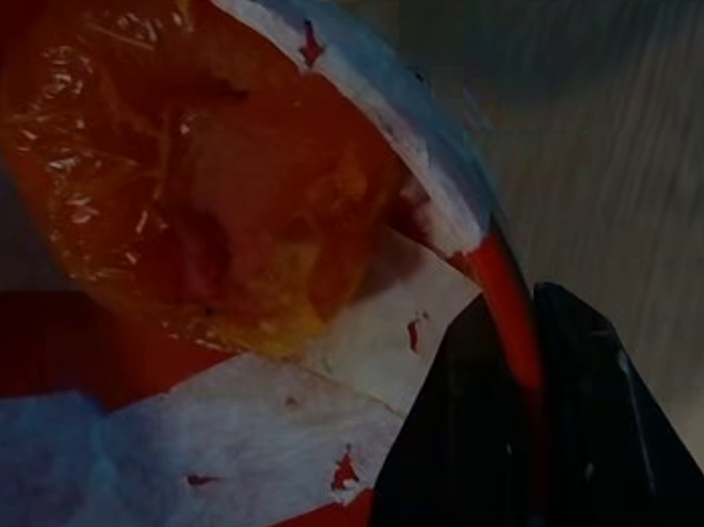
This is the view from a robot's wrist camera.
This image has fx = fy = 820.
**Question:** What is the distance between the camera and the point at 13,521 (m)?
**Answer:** Maybe 0.151 m.

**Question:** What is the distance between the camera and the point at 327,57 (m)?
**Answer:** Maybe 0.077 m.

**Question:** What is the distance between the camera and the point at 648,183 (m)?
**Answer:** Maybe 0.164 m.

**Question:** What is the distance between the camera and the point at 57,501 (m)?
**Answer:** Maybe 0.153 m.

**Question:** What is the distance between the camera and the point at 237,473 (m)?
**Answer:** Maybe 0.152 m.

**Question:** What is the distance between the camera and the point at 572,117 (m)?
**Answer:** Maybe 0.172 m.

